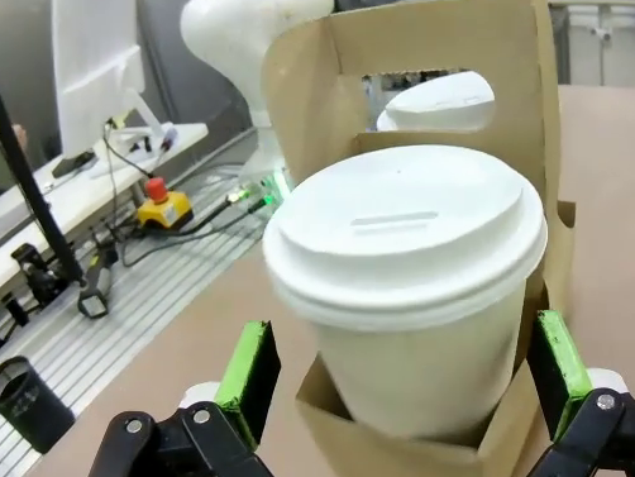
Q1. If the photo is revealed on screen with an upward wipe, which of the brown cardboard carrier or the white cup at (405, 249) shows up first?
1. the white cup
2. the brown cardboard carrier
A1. 1

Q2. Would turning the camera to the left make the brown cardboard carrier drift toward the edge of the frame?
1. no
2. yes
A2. 2

